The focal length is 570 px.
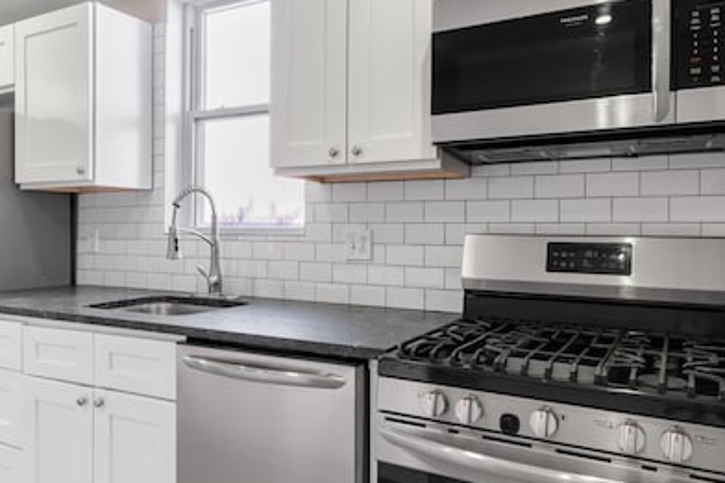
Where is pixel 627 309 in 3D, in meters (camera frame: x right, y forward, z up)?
(0.79, 1.65, -0.20)

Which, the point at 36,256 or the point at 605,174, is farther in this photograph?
the point at 36,256

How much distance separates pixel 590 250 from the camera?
1715mm

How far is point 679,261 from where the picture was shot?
1591mm

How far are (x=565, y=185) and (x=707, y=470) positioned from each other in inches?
40.8

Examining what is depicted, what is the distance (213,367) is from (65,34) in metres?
1.86

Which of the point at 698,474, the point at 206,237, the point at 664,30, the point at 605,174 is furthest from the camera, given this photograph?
the point at 206,237

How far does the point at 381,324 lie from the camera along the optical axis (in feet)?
5.95

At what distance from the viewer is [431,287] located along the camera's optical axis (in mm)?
2095

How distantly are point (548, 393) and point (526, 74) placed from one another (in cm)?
88

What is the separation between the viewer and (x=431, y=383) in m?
1.32

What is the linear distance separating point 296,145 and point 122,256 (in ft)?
4.72

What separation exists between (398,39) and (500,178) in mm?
585

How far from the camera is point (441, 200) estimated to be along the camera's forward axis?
6.86 ft

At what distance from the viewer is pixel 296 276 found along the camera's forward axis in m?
2.44

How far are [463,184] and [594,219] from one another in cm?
47

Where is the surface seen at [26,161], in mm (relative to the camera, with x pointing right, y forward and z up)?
(-1599, 2794, 381)

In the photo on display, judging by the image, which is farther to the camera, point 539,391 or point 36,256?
point 36,256

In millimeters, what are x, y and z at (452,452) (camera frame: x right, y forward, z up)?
(204, 1272, -473)

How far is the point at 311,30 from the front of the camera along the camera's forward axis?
1970mm

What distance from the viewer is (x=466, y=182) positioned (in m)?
2.03

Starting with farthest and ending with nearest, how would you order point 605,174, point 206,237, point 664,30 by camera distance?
point 206,237
point 605,174
point 664,30
